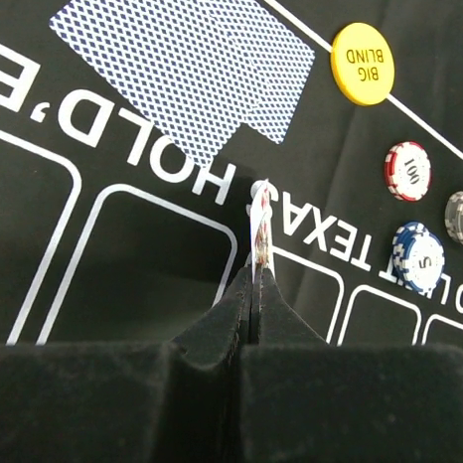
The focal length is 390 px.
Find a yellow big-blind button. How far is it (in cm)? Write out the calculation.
Location: (363, 62)
Opposite edges: (353, 23), (371, 105)
Size in the image = sqrt((371 - 353)^2 + (105 - 23)^2) = 84 px
Actual size: about 5.1 cm
Depth = focal length * actual size / size in the image = 390 * 5.1 / 84 = 23.7 cm
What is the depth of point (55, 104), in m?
0.159
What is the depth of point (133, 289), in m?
0.176
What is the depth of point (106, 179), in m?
0.169
